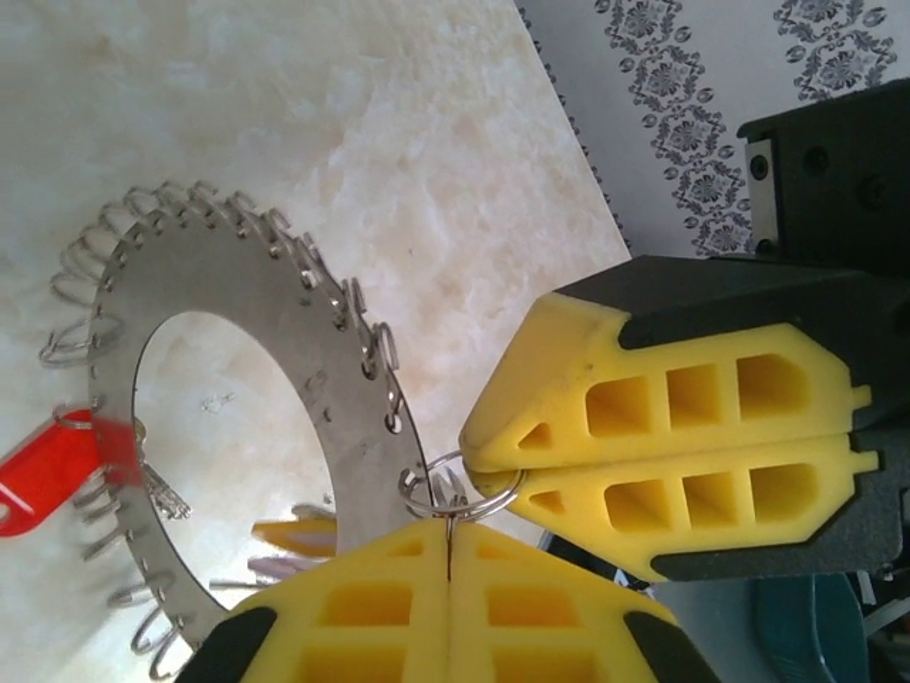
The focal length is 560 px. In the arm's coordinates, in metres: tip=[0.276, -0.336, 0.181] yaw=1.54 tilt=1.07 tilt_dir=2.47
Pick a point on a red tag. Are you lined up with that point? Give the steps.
Red tag: at (36, 477)
Where the gripper would land if lowered straight down: (112, 536)
Gap right in the image ~ -0.028 m
Gap up in the image ~ 0.019 m
Image right, in the arm's axes = (cos(yaw), sin(yaw)) = (cos(1.54), sin(1.54)) = (0.031, 1.000)
Image up, in the arm's axes = (-sin(yaw), cos(yaw)) = (-1.000, 0.031)
Move = gap right * image right + gap up * image up = -0.028 * (0.031, 1.000) + 0.019 * (-1.000, 0.031) = (-0.020, -0.027) m
Target = tip + move = (0.276, -0.336) + (-0.020, -0.027) = (0.256, -0.363) m
Distance to move = sqrt((-0.020)**2 + (-0.027)**2) = 0.034 m
Lined up (within 0.02 m)? 0.034 >= 0.02, so no
